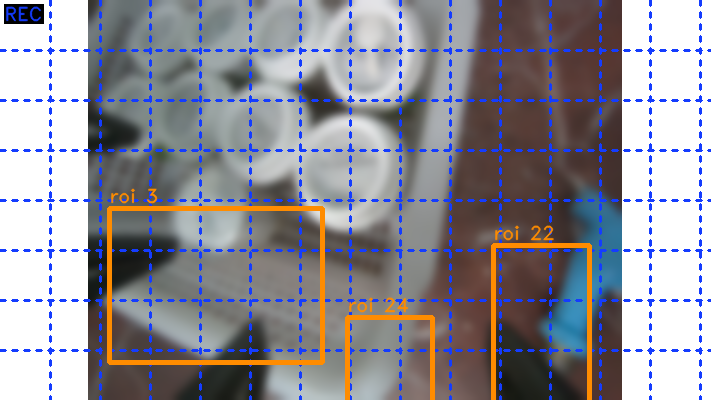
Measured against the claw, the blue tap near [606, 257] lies right.
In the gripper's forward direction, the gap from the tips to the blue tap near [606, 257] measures 0.08 metres.
